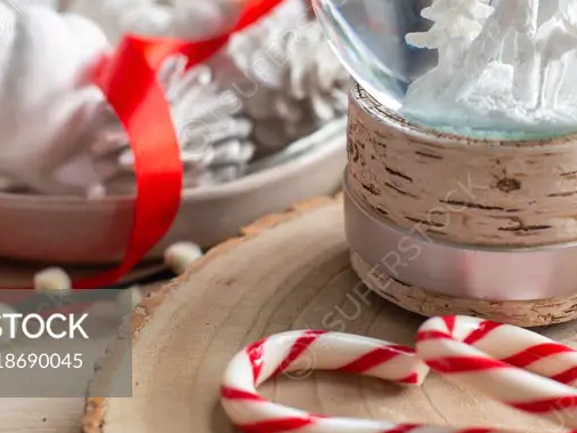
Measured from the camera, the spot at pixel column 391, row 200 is 49 centimetres away.
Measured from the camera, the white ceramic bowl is 55 centimetres away.
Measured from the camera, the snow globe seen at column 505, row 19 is 48 centimetres away.
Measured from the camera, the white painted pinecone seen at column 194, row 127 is 57 centimetres away.
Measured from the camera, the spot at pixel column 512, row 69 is 49 centimetres away.
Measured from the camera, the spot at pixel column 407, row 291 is 50 centimetres away.
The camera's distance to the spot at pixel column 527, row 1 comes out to 48 centimetres.
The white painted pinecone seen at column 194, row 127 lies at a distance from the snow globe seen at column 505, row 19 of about 13 centimetres.
